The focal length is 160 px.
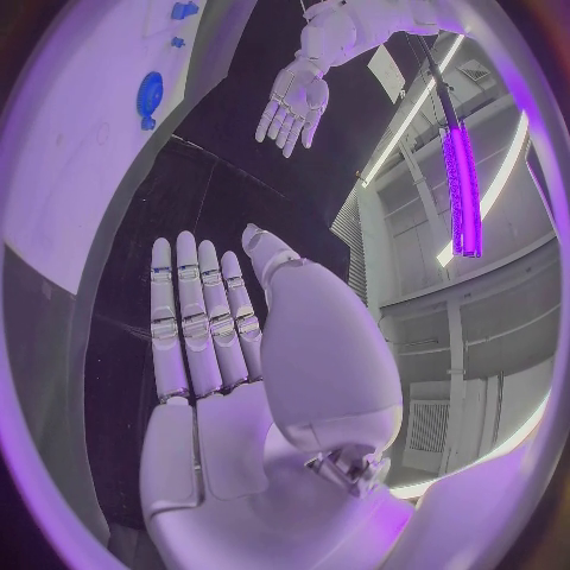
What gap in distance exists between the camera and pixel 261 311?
29.34 inches

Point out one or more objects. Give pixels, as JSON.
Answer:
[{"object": "task board", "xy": [84, 143]}]
